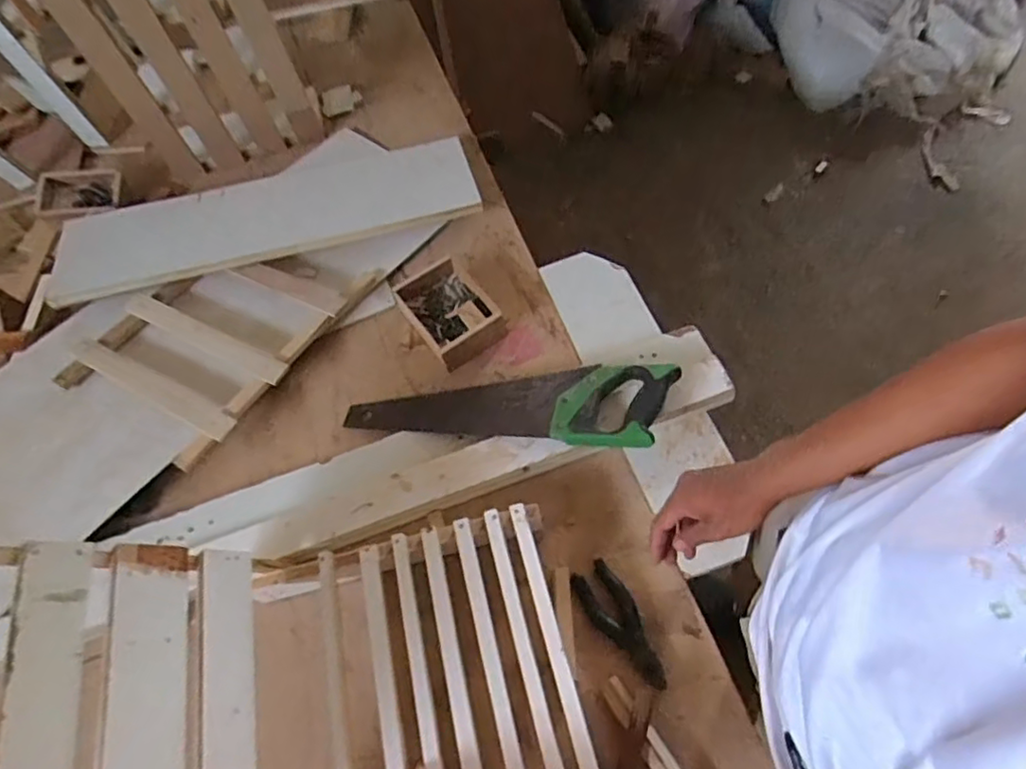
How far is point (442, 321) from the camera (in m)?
0.877
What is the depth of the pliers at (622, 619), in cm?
68.3
